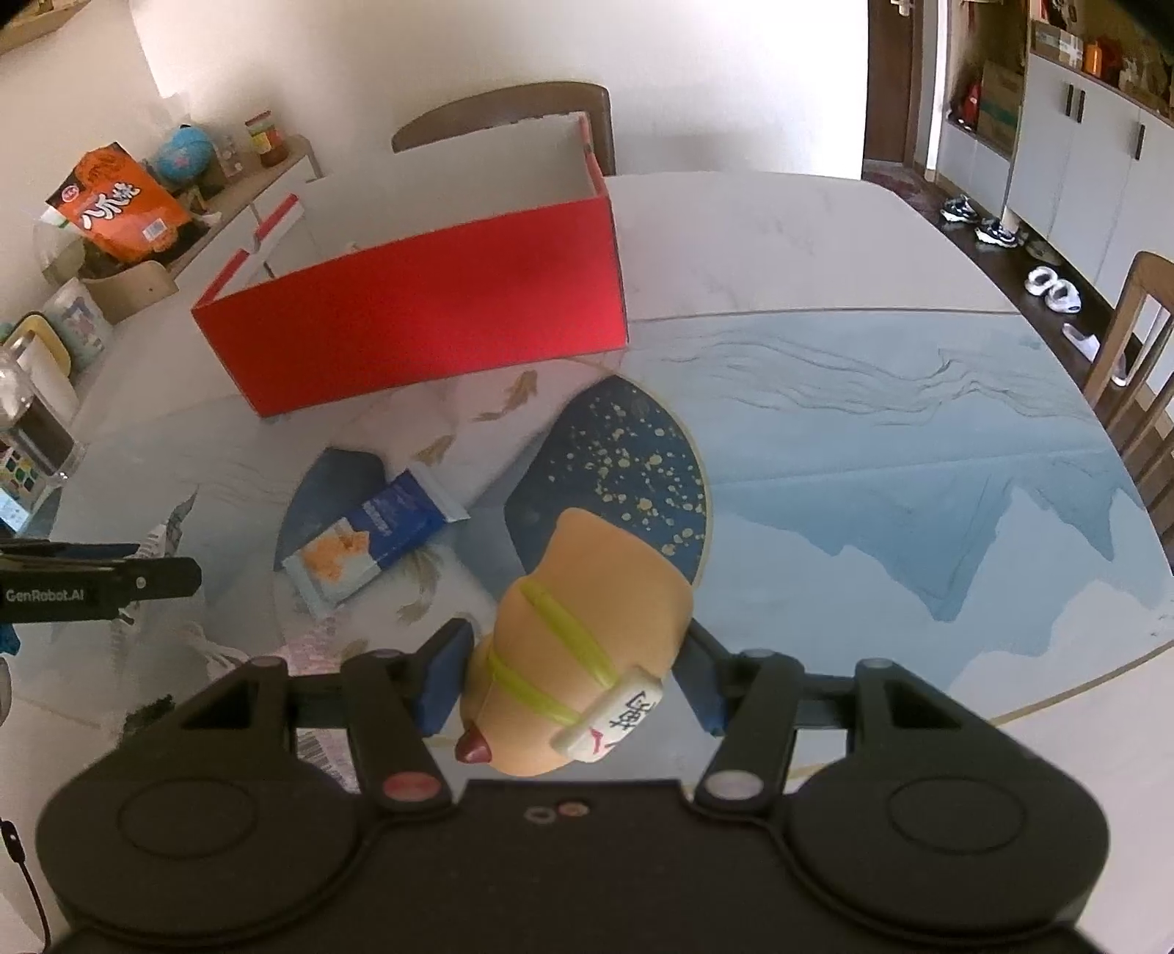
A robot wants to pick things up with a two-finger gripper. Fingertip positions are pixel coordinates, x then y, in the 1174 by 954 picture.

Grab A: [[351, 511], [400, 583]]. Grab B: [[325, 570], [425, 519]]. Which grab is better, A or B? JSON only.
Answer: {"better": "A", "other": "too_narrow"}

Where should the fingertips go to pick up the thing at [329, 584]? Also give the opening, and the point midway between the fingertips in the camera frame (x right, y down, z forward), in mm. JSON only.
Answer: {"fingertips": [[342, 503], [382, 619]], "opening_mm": 84, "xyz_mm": [-113, 30, 268]}

